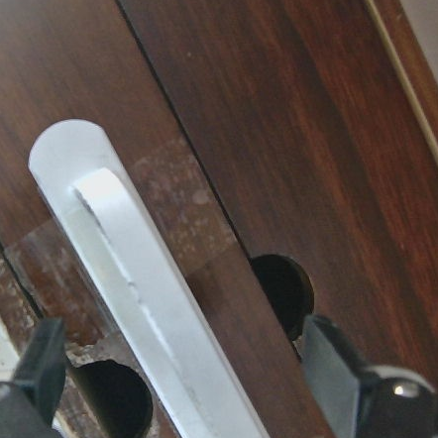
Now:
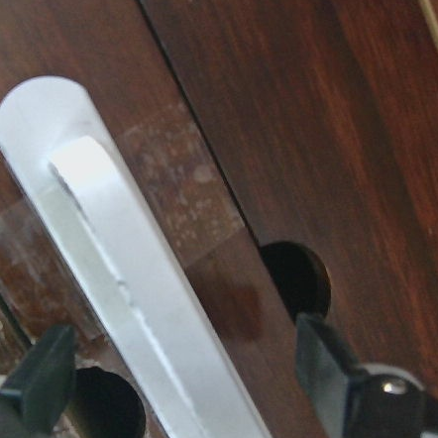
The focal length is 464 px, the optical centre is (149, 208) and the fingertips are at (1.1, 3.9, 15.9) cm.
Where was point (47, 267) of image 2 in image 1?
[70, 274]
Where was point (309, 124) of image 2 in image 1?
[292, 154]
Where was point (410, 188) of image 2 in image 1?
[383, 209]
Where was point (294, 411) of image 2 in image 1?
[283, 403]
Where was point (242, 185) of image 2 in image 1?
[234, 206]
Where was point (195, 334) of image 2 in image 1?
[192, 327]
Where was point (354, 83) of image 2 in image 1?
[330, 120]
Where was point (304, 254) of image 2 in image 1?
[289, 265]
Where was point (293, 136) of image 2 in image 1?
[278, 164]
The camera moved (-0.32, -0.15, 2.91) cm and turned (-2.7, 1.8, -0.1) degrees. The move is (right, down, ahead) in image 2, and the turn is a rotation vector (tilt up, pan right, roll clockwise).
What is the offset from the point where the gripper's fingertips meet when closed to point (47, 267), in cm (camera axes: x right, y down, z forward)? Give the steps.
Match in image 1: (70, 274)
Lens distortion: small
Without the rotation = (70, 274) rotated by (2.7, -1.8, 0.1) degrees = (55, 252)
Shift in y = 252 - 267 = -15 px
Pixels from centre = 252 - 208 = 44 px
Depth = (focal length × move down - pixels from centre × move ahead) / shift = (464 × (-0.15) - 44 × 2.91) / (-15) = (-69.6 - 128.04) / (-15) = -197.64 / (-15) = 13.2 cm
Right of the camera = (x - centre x) × depth / focal length = (47 - 149) × 13.2 / 464 = -2.9 cm
Down from the camera = (y - centre y) × depth / focal length = (267 - 208) × 13.2 / 464 = 1.7 cm
From the fingertips = (right, down, depth) - fingertips = (-2.9, 1.7, 13.2) - (1.1, 3.9, 15.9) = (-4.0, -2.2, -2.7) cm
Between the fingers? no
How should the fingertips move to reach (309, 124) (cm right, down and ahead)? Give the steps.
Match in image 1: (292, 154)
Lens distortion: small
Without the rotation = (292, 154) rotated by (2.7, -1.8, 0.1) degrees = (277, 133)
Shift in x = 277 - 309 = -32 px
Pixels from centre = 277 - 149 = 128 px
Depth = (focal length × move right - pixels from centre × move ahead) / shift = (464 × (-0.32) - 128 × 2.91) / (-32) = (-148.48 - 372.48) / (-32) = -520.96 / (-32) = 16.3 cm
Right of the camera = (x - centre x) × depth / focal length = (309 - 149) × 16.3 / 464 = 5.6 cm
Down from the camera = (y - centre y) × depth / focal length = (124 - 208) × 16.3 / 464 = -3.0 cm
From the fingertips = (right, down, depth) - fingertips = (5.6, -3.0, 16.3) - (1.1, 3.9, 15.9) = (4.5, -6.9, 0.4) cm
Between the fingers? no
